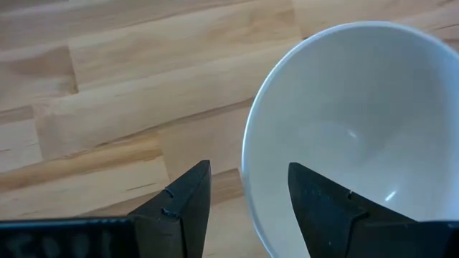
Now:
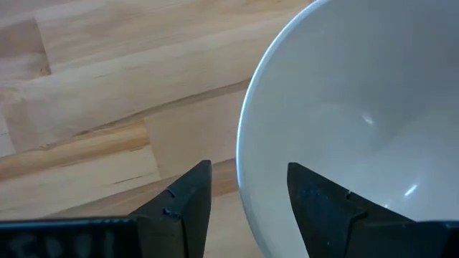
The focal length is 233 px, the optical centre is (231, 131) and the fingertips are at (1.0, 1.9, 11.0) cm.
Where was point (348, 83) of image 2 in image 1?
[337, 104]
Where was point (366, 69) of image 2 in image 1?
[352, 92]
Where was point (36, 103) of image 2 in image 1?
[63, 117]
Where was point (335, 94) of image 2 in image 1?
[326, 113]
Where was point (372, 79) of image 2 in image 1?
[358, 101]
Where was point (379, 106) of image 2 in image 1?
[365, 124]
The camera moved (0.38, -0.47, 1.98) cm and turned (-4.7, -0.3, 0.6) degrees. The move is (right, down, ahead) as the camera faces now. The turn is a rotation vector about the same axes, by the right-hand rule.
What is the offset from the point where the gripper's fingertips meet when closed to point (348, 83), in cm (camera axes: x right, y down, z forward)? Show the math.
Same point in image 1: (337, 104)
Lens distortion: small
Corrected for the turn = (337, 104) rotated by (4.7, 0.3, -0.6) degrees = (339, 83)
Parallax in x = 339 - 348 = -9 px, too small to triangulate
Depth by eye: about 14.8 cm
Right of the camera = (x - centre x) * depth / focal length = (348 - 231) * 14.8 / 233 = 7.4 cm
Down from the camera = (y - centre y) * depth / focal length = (83 - 131) * 14.8 / 233 = -3.0 cm
Offset = (right, down, depth) - fingertips = (7.4, -3.0, 14.8) - (1.0, 1.9, 11.0) = (6.4, -4.9, 3.8) cm
Between the fingers? no
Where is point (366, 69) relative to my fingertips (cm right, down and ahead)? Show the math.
Same point in image 1: (352, 92)
Lens distortion: small
Corrected for the turn = (352, 92) rotated by (4.7, 0.3, -0.6) degrees = (355, 71)
Parallax in x = 355 - 366 = -11 px
Pixels from centre = 355 - 231 = 124 px
Depth = (focal length * move right - pixels from centre * move ahead) / parallax = (233 * 0.38 - 124 * 1.98) / (-11) = (88.54 - 245.52) / (-11) = -156.98 / (-11) = 14.3 cm
Right of the camera = (x - centre x) * depth / focal length = (366 - 231) * 14.3 / 233 = 8.3 cm
Down from the camera = (y - centre y) * depth / focal length = (69 - 131) * 14.3 / 233 = -3.8 cm
Offset = (right, down, depth) - fingertips = (8.3, -3.8, 14.3) - (1.0, 1.9, 11.0) = (7.3, -5.7, 3.3) cm
Between the fingers? no
